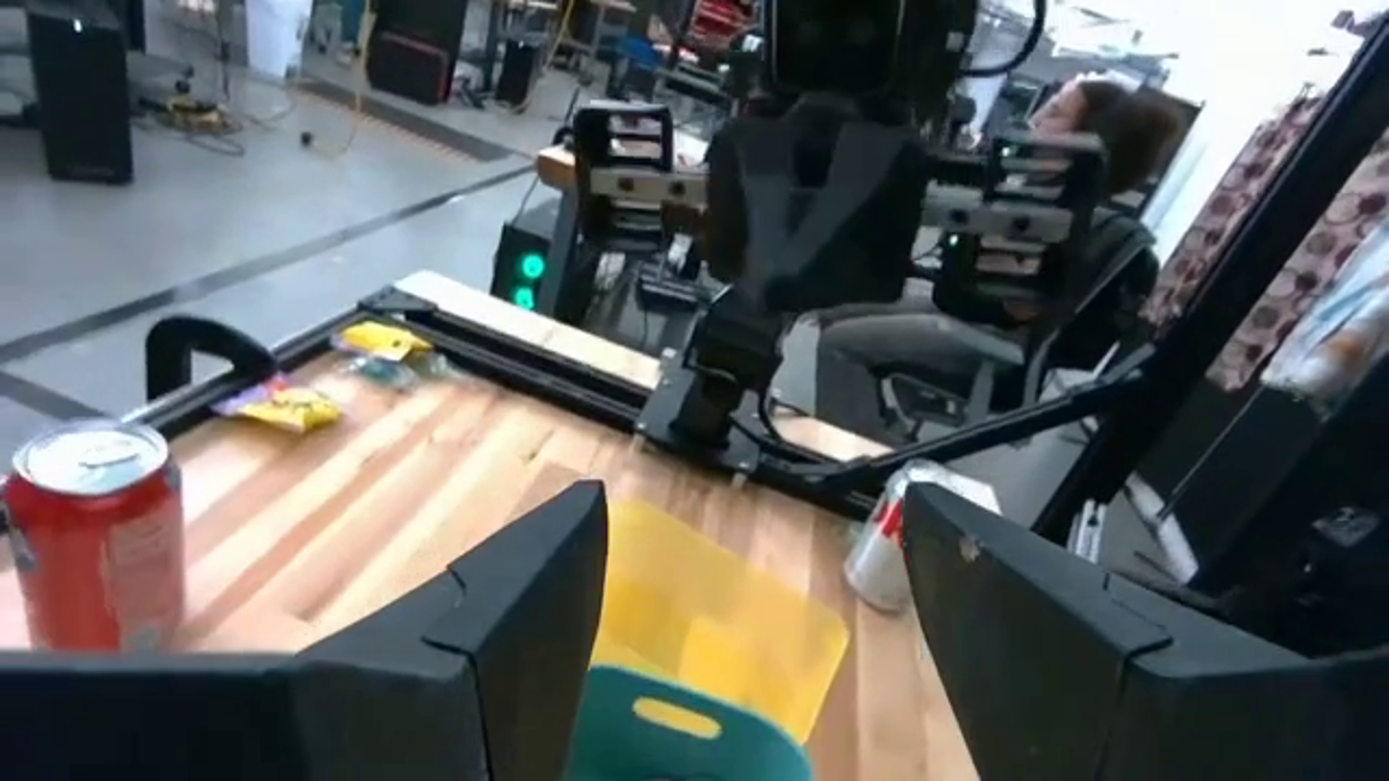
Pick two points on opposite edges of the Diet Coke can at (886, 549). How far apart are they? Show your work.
True size ≈ 12.8 cm
Edge pixels: (872, 606), (908, 462)
Size in the image = √((908 - 872)² + (606 - 462)²) = 148 px
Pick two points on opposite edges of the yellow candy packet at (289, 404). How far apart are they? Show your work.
True size ≈ 7.8 cm
Edge pixels: (241, 392), (338, 416)
Size in the image = √((338 - 241)² + (416 - 392)²) = 100 px
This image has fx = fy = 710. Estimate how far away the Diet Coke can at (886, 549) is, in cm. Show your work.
Distance from the camera = focal length · true size / size in the image = 710 · 12.8 / 148 = 61.4 cm
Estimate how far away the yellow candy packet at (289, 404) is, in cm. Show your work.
Distance from the camera = focal length · true size / size in the image = 710 · 7.8 / 100 = 55.4 cm
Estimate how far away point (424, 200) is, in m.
3.661
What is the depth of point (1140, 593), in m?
0.071
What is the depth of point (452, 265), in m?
3.107
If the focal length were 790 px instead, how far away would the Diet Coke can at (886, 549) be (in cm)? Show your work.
Distance from the camera = focal length · true size / size in the image = 790 · 12.8 / 148 = 68.3 cm
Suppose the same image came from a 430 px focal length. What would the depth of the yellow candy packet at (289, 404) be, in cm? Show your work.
Distance from the camera = focal length · true size / size in the image = 430 · 7.8 / 100 = 33.5 cm
